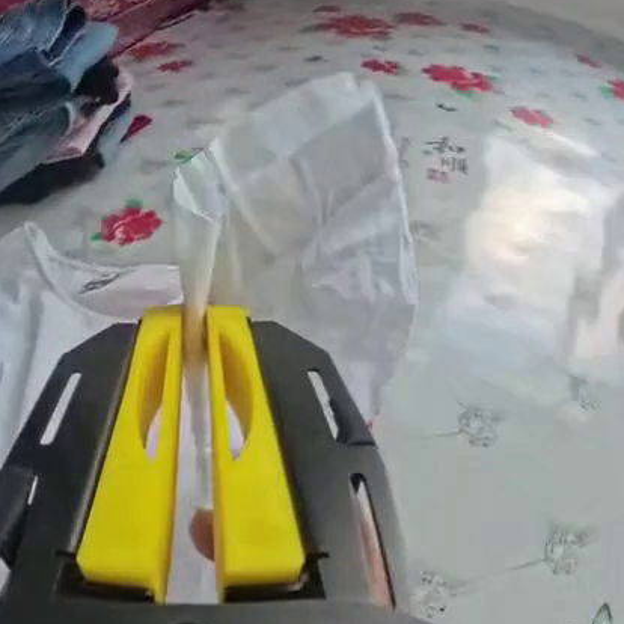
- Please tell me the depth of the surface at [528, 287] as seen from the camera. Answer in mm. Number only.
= 568
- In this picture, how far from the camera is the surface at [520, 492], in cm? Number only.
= 39.4
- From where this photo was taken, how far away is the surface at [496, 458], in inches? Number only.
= 16.3
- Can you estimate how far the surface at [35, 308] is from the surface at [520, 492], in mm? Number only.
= 628
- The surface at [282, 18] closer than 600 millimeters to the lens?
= No.
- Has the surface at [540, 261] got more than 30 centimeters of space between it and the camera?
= Yes.
